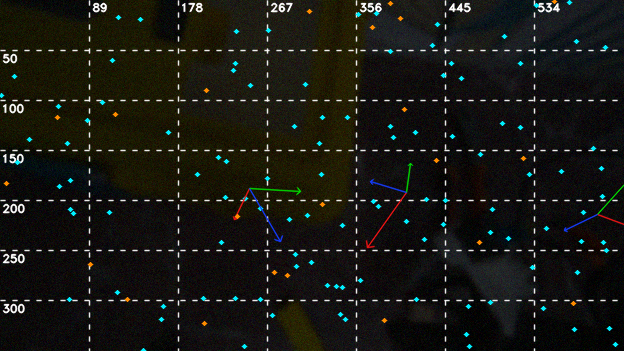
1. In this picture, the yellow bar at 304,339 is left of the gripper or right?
Right.
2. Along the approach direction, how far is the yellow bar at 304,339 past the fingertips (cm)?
12.0 cm.
